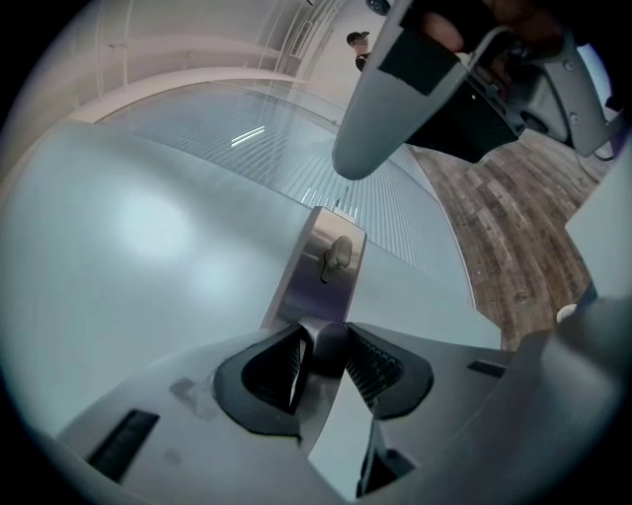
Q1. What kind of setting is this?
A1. An indoor room with pale walls

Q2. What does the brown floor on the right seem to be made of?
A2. It seems to be made of wood or wood-look planks.

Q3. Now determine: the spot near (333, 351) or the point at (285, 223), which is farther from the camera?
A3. point at (285, 223)

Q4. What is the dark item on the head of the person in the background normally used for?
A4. It looks like a cap, which is worn to cover the head and shade the eyes.

